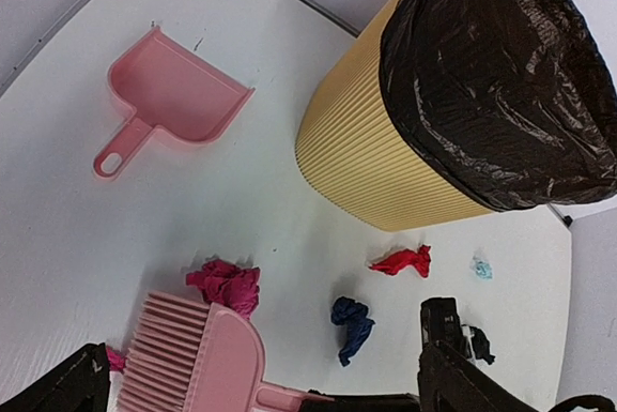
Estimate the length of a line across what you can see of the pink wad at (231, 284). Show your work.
Physical span ≈ 6.3 cm
Endpoints: (197, 270), (258, 296)
Apparent span = sqrt((258 - 197)^2 + (296 - 270)^2) = 66 px
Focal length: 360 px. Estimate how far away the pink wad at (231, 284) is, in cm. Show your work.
Distance = focal length * physical span / apparent span = 360 * 6.3 / 66 = 34.4 cm
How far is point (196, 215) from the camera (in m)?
0.361
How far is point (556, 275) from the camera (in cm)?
61.7
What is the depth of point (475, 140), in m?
0.229
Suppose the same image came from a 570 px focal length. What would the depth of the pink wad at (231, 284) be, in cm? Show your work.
Distance = focal length * physical span / apparent span = 570 * 6.3 / 66 = 54.4 cm
